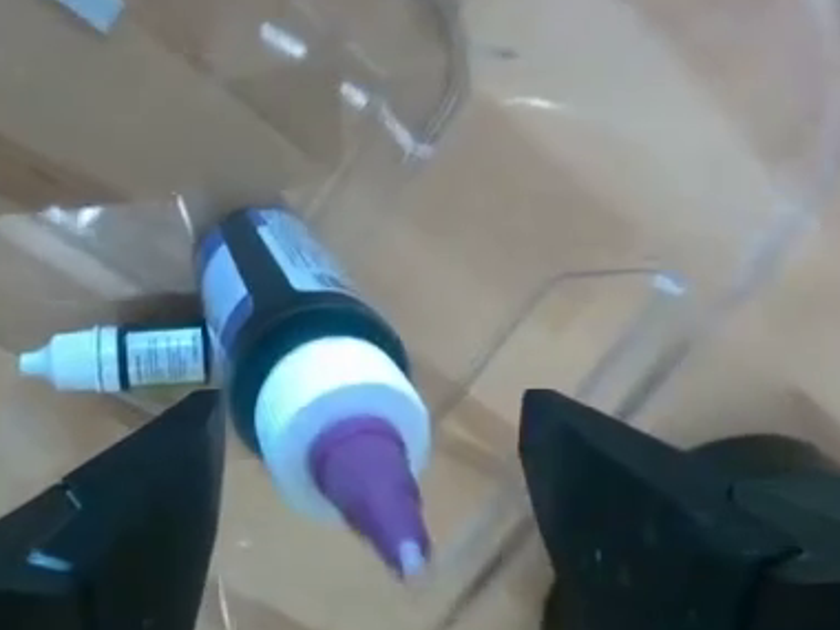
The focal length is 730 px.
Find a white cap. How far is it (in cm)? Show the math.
Pixel: (76, 363)
Opposite edges: (20, 363), (117, 358)
Size in pixels = √((117 − 20)² + (363 − 358)²) = 97 px
True size ≈ 2.5 cm
Distance = focal length × true size / size in pixels = 730 × 2.5 / 97 = 18.8 cm
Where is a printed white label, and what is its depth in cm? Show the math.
Pixel: (164, 354)
Opposite edges: (164, 329), (167, 382)
Size in pixels = √((167 − 164)² + (382 − 329)²) = 53 px
True size ≈ 1.4 cm
Distance = focal length × true size / size in pixels = 730 × 1.4 / 53 = 19.3 cm
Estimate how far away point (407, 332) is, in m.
0.225
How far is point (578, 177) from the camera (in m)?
0.219
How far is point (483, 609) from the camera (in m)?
0.278
